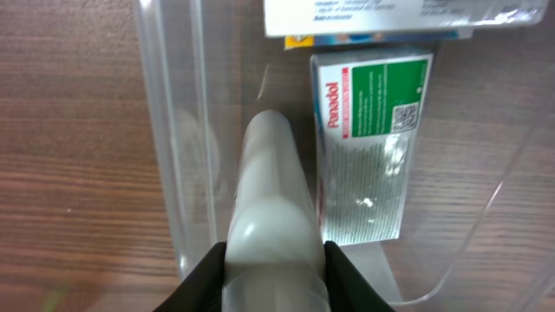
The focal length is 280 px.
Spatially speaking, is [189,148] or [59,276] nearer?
[189,148]

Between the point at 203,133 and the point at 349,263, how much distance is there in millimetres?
129

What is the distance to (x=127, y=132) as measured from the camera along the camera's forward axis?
0.178 m

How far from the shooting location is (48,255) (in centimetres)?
23.4

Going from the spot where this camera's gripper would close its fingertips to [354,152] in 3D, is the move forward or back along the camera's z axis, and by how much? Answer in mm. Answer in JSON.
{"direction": "forward", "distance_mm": 53}

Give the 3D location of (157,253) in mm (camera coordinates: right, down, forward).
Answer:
(-100, 80, 232)

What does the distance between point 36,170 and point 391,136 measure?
230 mm

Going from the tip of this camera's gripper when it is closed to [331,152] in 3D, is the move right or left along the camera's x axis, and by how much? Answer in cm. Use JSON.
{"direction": "right", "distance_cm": 2.9}

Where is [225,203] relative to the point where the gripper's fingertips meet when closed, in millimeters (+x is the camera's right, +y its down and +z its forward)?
(-37, 0, 111)

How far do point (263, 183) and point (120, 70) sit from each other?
0.123 meters

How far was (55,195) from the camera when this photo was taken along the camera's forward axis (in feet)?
0.665

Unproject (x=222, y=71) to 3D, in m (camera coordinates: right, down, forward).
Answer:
(-0.032, -0.048, 0.159)

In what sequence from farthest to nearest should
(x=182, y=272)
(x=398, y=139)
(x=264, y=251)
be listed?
(x=182, y=272)
(x=398, y=139)
(x=264, y=251)

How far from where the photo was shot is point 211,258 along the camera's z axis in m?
0.079

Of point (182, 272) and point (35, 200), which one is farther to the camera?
point (182, 272)

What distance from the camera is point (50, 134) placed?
179 mm

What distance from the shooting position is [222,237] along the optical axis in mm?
222

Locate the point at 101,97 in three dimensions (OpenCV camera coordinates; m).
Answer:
(-0.106, -0.035, 0.167)

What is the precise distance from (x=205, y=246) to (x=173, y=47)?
0.500 ft

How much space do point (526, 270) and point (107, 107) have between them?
1.156 ft

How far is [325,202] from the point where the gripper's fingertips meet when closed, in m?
0.079

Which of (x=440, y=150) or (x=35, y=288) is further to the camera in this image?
(x=35, y=288)

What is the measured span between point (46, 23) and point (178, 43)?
6.9cm

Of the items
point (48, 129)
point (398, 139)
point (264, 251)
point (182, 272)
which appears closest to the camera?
point (264, 251)

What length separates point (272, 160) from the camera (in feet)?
0.344

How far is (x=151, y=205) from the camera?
0.207 meters

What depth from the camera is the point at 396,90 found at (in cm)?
13.0
